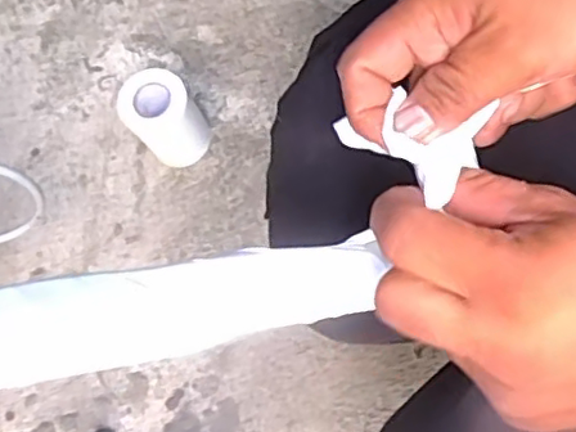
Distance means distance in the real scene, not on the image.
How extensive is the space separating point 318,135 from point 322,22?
407 millimetres

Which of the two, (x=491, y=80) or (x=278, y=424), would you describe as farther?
(x=278, y=424)

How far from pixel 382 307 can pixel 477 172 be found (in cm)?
6.9

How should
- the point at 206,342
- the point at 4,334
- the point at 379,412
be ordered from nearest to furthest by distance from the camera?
1. the point at 4,334
2. the point at 206,342
3. the point at 379,412

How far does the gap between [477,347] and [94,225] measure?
1.812 ft

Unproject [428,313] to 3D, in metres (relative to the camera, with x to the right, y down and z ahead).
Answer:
(0.052, 0.036, 0.278)

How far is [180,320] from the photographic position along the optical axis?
308mm

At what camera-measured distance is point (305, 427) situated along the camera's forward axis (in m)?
0.686

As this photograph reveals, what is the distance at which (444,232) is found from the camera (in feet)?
0.862

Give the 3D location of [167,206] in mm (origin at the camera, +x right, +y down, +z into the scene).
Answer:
(-118, -10, 753)

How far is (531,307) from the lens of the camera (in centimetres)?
25.1

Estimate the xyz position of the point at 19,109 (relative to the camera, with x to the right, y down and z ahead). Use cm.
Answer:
(-27.7, -11.1, 79.6)

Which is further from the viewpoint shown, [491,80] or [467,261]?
[491,80]

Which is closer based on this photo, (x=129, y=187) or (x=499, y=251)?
(x=499, y=251)

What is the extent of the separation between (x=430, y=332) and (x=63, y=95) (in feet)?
2.013

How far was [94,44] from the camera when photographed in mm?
807

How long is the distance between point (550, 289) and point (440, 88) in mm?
98

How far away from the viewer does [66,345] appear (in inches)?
11.38

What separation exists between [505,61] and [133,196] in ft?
1.745

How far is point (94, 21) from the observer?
0.814 m

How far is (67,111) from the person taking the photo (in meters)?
0.791

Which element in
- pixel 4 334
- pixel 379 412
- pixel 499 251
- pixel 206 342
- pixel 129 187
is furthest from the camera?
pixel 129 187

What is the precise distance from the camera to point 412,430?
1.351 ft
